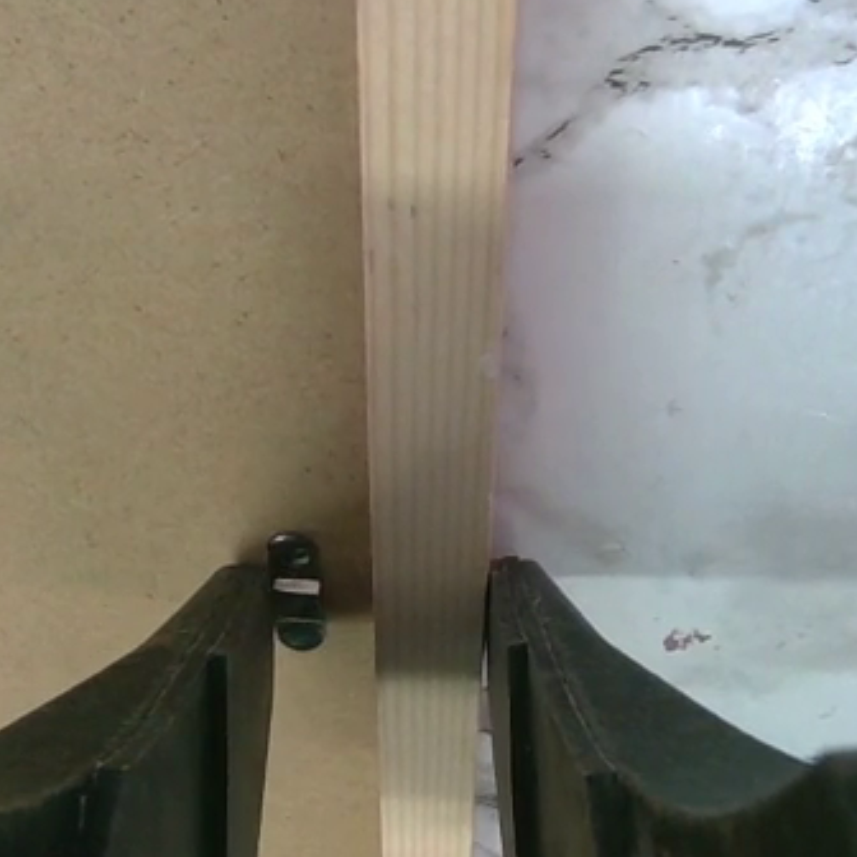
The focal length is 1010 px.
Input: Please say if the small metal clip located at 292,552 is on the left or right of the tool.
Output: left
